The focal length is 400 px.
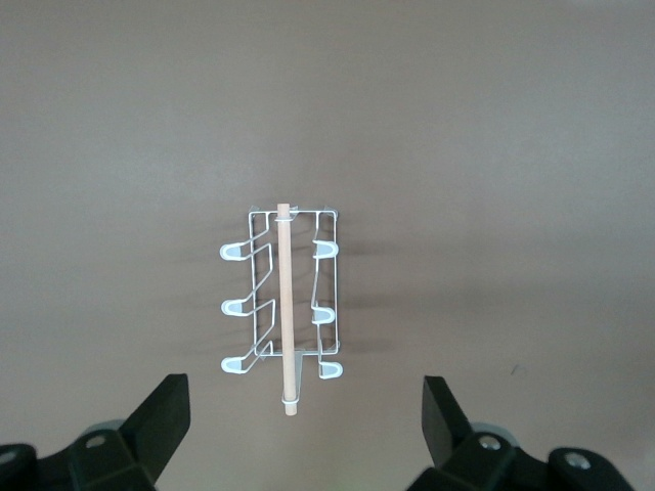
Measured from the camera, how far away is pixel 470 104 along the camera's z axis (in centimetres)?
59.7

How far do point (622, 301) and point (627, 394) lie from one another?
163 mm

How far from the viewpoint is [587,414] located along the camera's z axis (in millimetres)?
668

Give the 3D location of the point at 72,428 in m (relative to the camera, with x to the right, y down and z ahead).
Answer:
(-0.424, 0.292, 0.645)

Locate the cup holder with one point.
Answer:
[281,307]

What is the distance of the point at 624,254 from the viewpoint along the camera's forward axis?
63.4 centimetres

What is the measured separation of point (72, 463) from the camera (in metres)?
0.096

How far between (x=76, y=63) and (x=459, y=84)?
22.26 inches

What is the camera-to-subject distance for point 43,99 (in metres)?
0.579

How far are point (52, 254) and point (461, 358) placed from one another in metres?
0.667

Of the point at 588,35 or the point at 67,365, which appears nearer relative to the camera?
the point at 588,35

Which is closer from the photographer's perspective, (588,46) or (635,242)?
(588,46)

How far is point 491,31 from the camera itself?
1.918 ft

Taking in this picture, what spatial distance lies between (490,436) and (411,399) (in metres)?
0.587

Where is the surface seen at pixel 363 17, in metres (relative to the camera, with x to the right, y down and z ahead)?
(0.049, -0.340, 0.577)

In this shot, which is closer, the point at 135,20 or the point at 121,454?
the point at 121,454

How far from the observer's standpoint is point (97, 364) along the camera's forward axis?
2.076 ft

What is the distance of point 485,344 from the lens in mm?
647
